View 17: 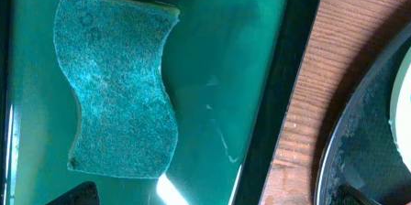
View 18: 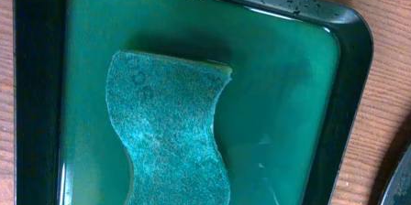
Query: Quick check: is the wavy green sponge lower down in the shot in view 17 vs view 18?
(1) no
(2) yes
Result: (1)
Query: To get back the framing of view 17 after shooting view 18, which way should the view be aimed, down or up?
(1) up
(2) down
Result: (2)
